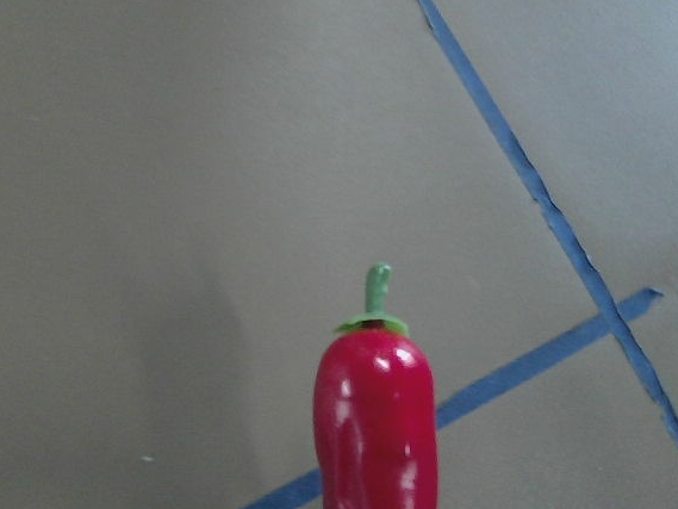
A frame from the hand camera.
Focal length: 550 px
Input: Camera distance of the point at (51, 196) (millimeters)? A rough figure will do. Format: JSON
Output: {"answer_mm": 248}
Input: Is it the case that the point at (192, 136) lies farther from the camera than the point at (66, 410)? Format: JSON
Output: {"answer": true}
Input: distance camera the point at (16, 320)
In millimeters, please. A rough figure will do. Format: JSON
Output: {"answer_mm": 231}
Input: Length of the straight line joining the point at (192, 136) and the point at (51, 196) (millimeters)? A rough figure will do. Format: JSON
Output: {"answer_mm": 68}
